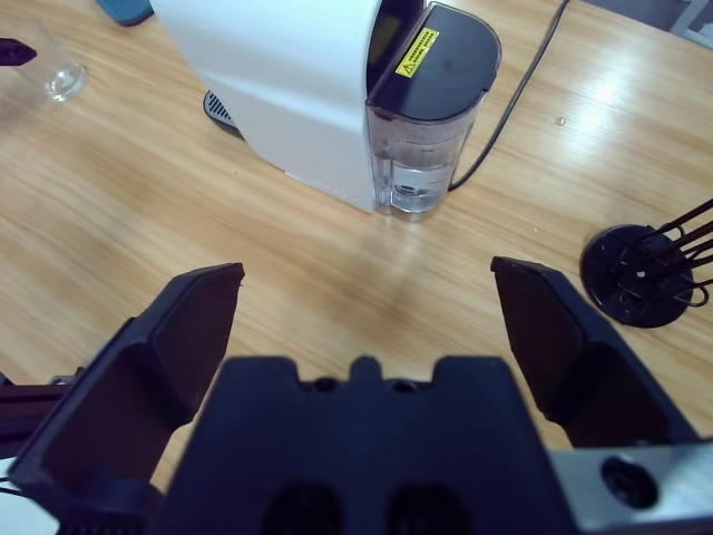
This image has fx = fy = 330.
**Question:** Estimate the distance between the camera and the yellow warning sticker @ (x=414, y=50). Give it in cm. A rough figure will do. Digits only.
**Answer:** 24

**Question:** depth of the point at (x=294, y=339)
Give it in cm. A rough figure will do. Digits only.
**Answer:** 36

**Question:** Please determine whether the point at (x=682, y=219) is closer to the camera than the point at (x=222, y=204).
**Answer:** Yes

**Question:** depth from camera for the point at (x=482, y=293)
Give it in cm. A rough figure will do. Digits only.
**Answer:** 36

**Question:** Please report how much more distance separates the camera from the point at (x=204, y=39) than from the point at (x=562, y=378). Give it in cm. A rough figure will do. Digits only.
**Answer:** 18

